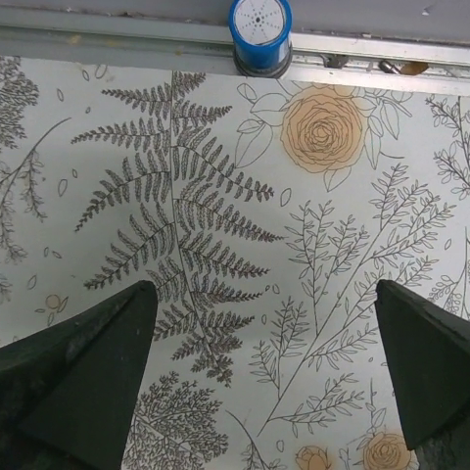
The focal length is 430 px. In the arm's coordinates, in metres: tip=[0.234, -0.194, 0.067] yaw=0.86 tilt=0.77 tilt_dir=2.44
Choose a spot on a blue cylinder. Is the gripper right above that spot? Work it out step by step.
Blue cylinder: pixel (259, 29)
Going straight down, the gripper lands at: (267, 263)
Offset right in the image ≈ -0.003 m
Offset up in the image ≈ 0.104 m
Image right, in the arm's axes = (cos(yaw), sin(yaw)) = (cos(0.86), sin(0.86)) = (0.652, 0.758)
Image up, in the arm's axes = (-sin(yaw), cos(yaw)) = (-0.758, 0.652)
Move = offset right × image right + offset up × image up = -0.003 × (0.652, 0.758) + 0.104 × (-0.758, 0.652) = (-0.081, 0.066) m
New position = tip + move = (0.234, -0.194) + (-0.081, 0.066) = (0.153, -0.128) m
Distance to move = √((-0.081)² + 0.066²) = 0.104 m
Lined up (within 0.02 m)? 0.104 ≥ 0.02, so no
